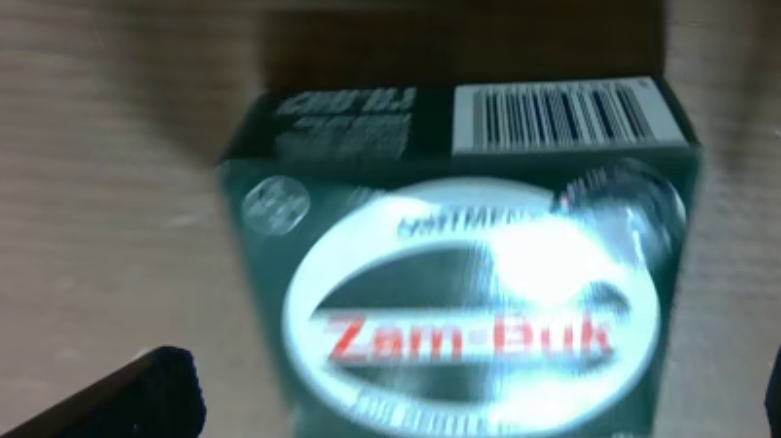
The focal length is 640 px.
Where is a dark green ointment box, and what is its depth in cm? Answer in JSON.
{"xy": [460, 213], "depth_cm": 8.2}
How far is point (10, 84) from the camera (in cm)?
10.0
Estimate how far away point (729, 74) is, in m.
0.099
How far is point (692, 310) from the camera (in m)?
0.127
